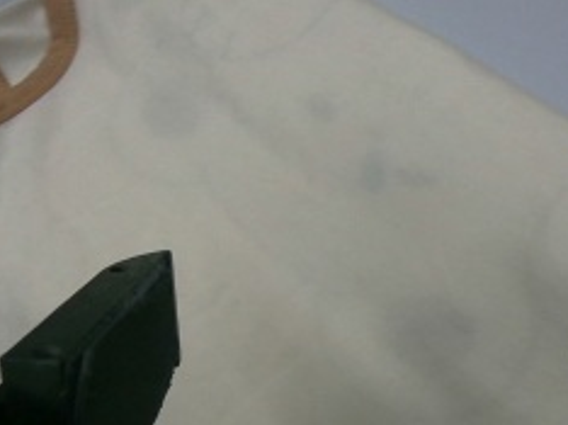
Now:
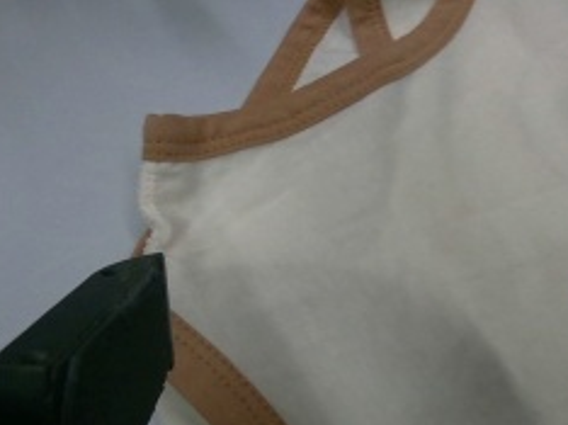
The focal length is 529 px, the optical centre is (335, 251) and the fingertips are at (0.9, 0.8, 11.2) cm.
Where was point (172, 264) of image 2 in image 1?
out of view
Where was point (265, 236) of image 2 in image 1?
out of view
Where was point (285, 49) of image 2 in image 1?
out of view
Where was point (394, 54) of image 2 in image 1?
out of view
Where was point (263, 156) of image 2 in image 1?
out of view
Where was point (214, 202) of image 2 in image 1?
out of view
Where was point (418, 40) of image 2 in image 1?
[24, 88]
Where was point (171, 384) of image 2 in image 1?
out of view
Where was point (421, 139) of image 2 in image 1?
[19, 171]
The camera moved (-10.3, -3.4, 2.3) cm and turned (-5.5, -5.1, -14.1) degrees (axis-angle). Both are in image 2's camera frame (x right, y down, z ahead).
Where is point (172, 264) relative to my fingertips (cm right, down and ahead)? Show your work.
Match in image 1: out of view, so can't triangulate
Estimated depth: about 14.3 cm
Right of the camera = (x - centre x) * depth / focal length = (172 - 335) * 14.3 / 529 = -4.4 cm
Down from the camera = (y - centre y) * depth / focal length = (264 - 251) * 14.3 / 529 = 0.4 cm
Offset = (right, down, depth) - fingertips = (-4.4, 0.4, 14.3) - (0.9, 0.8, 11.2) = (-5.3, -0.4, 3.1) cm
Between the fingers? no
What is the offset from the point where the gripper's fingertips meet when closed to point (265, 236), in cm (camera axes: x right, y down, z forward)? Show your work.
Match in image 1: out of view, so can't triangulate
Estimated depth: about 14.5 cm
Right of the camera = (x - centre x) * depth / focal length = (265 - 335) * 14.5 / 529 = -1.9 cm
Down from the camera = (y - centre y) * depth / focal length = (236 - 251) * 14.5 / 529 = -0.4 cm
Offset = (right, down, depth) - fingertips = (-1.9, -0.4, 14.5) - (0.9, 0.8, 11.2) = (-2.8, -1.2, 3.3) cm
Between the fingers? no
